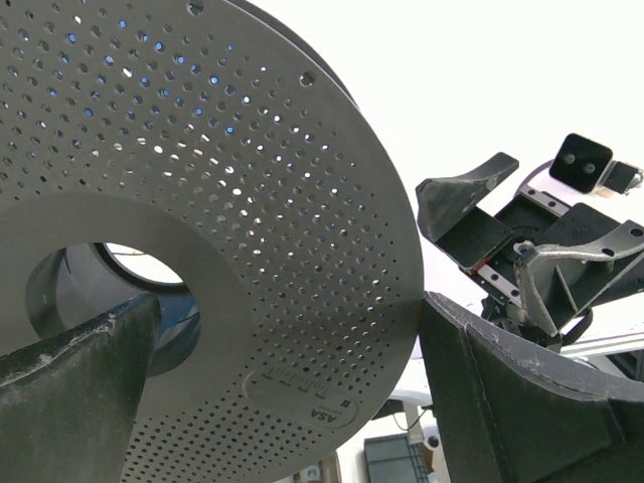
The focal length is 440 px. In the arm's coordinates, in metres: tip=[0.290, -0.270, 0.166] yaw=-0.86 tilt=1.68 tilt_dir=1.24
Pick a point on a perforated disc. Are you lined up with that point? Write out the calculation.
Perforated disc: at (138, 125)
Going straight down, the gripper lands at: (191, 321)
Gap right in the image ≈ -0.066 m
Gap up in the image ≈ -0.018 m (measured parallel to the ground, though from here the point appears above the landing spot)
Image right, in the arm's axes = (cos(yaw), sin(yaw)) = (cos(-0.86), sin(-0.86)) = (0.652, -0.758)
Image up, in the arm's axes = (-sin(yaw), cos(yaw)) = (0.758, 0.652)
Move = gap right × image right + gap up × image up = -0.066 × (0.652, -0.758) + (-0.018) × (0.758, 0.652) = (-0.057, 0.038) m
Target = tip + move = (0.290, -0.270) + (-0.057, 0.038) = (0.233, -0.232) m
Length of the move = √((-0.057)² + 0.038²) = 0.069 m
Lined up (within 0.02 m)? 0.069 ≥ 0.02, so no
